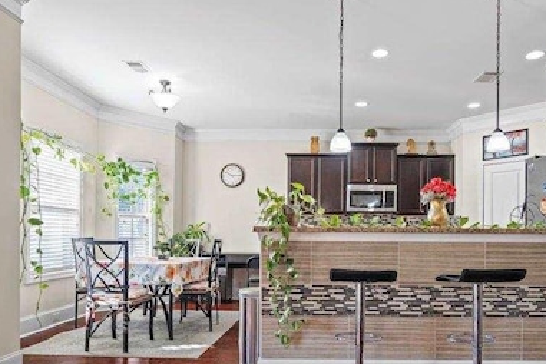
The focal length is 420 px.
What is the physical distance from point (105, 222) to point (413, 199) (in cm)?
450

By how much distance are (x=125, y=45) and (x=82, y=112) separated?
2.01m

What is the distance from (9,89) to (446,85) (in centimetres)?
425

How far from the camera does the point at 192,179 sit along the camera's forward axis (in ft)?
23.7

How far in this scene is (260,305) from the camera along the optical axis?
120 inches

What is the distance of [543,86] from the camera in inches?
191

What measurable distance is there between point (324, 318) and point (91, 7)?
9.72 feet

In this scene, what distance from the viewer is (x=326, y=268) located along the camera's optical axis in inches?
118

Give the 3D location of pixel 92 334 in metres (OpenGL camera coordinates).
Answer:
(-1.76, -1.51, -4.19)

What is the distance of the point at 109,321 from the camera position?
5.05m

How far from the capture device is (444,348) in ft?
9.35

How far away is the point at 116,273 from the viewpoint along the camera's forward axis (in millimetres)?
4389

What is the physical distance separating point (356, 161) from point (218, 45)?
3102 millimetres

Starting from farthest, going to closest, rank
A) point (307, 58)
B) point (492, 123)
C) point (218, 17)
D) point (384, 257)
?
point (492, 123) > point (307, 58) > point (218, 17) > point (384, 257)

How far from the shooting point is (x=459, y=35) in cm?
370

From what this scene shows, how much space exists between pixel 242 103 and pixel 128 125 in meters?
1.82

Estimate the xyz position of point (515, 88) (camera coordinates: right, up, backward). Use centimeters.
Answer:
(290, 111, -494)

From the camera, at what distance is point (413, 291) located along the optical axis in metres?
2.92

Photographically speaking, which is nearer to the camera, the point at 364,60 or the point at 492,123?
the point at 364,60

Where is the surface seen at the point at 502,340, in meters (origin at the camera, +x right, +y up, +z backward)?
(1.66, -1.14, -2.82)

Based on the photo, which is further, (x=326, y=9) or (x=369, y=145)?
(x=369, y=145)

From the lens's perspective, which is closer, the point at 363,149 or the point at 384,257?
the point at 384,257

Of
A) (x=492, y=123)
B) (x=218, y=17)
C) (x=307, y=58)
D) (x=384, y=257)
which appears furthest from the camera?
(x=492, y=123)
